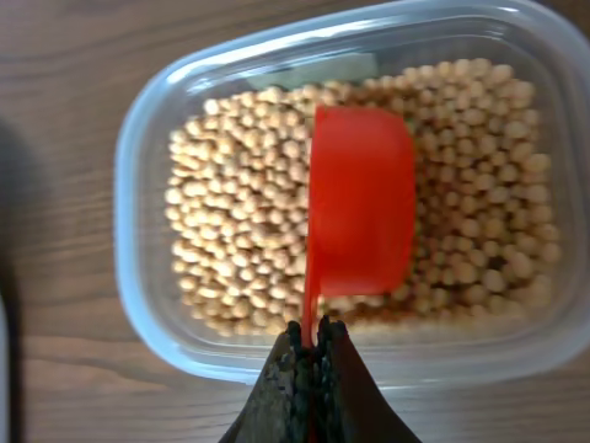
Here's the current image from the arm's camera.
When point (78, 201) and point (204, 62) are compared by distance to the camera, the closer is point (204, 62).
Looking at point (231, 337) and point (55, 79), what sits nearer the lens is point (231, 337).
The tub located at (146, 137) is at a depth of 15.1 centimeters.
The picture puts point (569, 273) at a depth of 11.5 centimeters.
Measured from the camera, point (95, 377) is 22.7 centimeters away.
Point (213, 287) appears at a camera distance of 15.1 centimeters.
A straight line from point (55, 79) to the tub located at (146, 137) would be 15.8 centimeters long.
